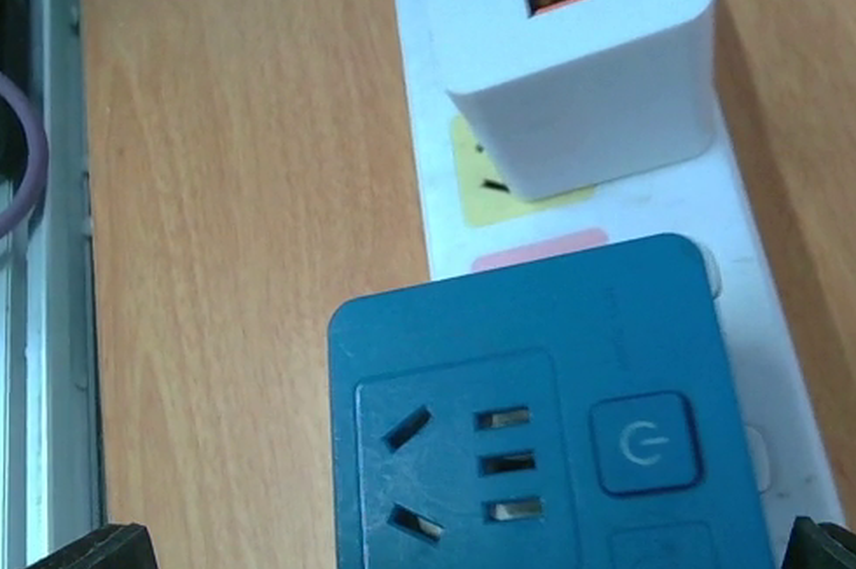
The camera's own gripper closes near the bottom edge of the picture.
Figure out the three-component gripper-frame offset to the socket at (x=551, y=531). (Unit: m) Just the number. Positive means left and up and forward. -0.011, 0.007, -0.001
